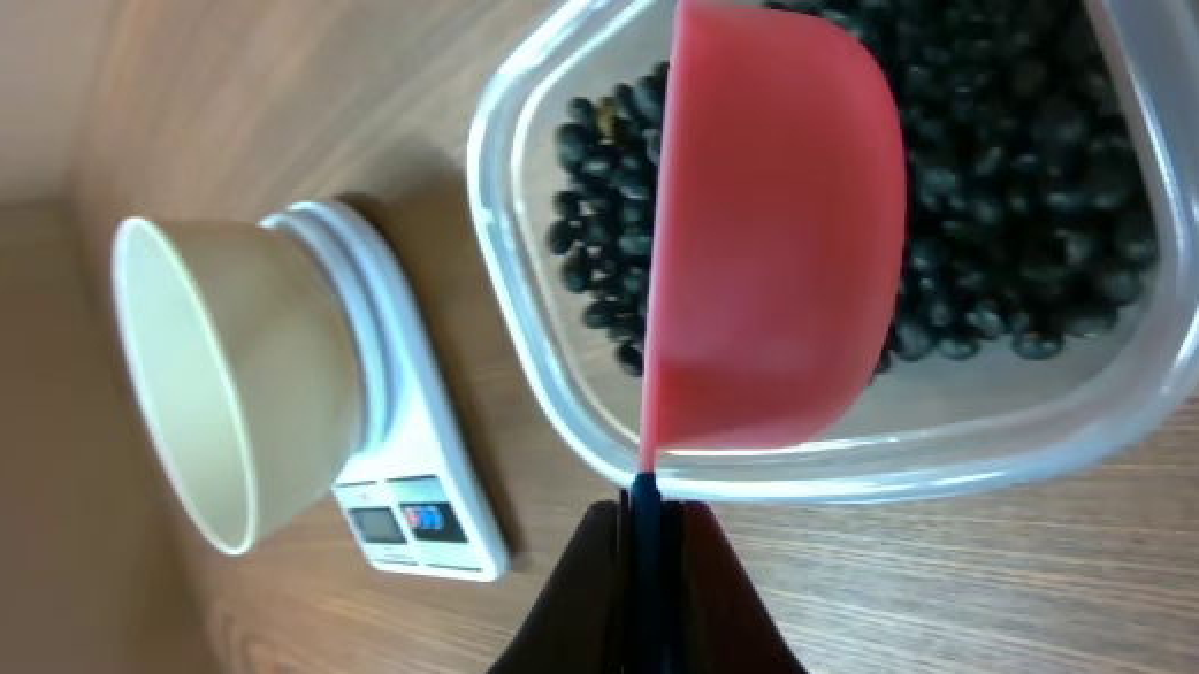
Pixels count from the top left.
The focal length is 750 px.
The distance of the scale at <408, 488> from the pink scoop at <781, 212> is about 35.6 cm.
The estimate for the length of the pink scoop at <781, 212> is 6.1 cm.
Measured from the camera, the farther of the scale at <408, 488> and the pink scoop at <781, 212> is the scale.
